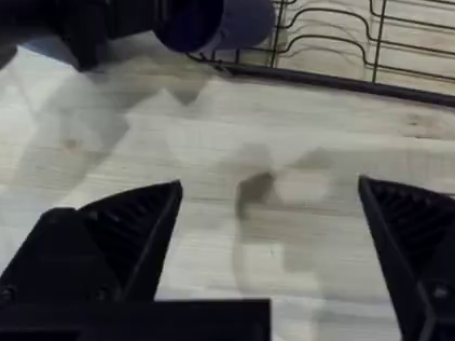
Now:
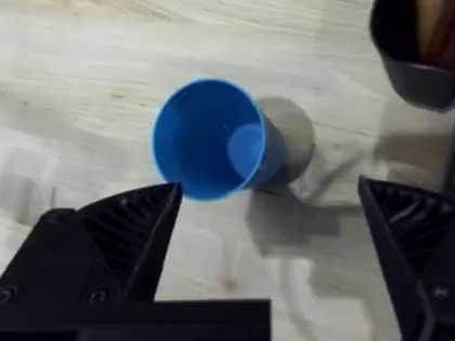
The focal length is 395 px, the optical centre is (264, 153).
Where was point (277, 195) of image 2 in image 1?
[100, 72]
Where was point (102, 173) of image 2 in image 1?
out of view
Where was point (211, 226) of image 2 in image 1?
[51, 102]
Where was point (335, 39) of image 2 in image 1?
out of view
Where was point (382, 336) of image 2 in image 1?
[182, 155]
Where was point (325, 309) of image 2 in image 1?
[142, 145]
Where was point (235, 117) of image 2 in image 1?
hidden
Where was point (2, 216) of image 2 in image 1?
out of view
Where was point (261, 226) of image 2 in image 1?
[90, 96]
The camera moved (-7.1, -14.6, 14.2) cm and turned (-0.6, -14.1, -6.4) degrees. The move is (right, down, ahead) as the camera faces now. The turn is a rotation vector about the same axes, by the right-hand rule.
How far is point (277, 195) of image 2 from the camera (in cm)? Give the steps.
In image 1: (100, 72)
Lens distortion: small
With the camera's turn undone = (100, 72) rotated by (0.6, 14.1, 6.4) degrees = (214, 62)
Shift in y = 62 - 195 = -133 px
Pixels from centre = 62 - 153 = -91 px
Depth = (focal length × move down - pixels from centre × move ahead) / shift = (395 × (-14.6) - (-91) × 14.2) / (-133) = (-5767 - (-1292.2)) / (-133) = -4474.8 / (-133) = 33.6 cm
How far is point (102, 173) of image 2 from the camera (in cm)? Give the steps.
In image 1: out of view, so can't triangulate
Depth ≈ 38.4 cm
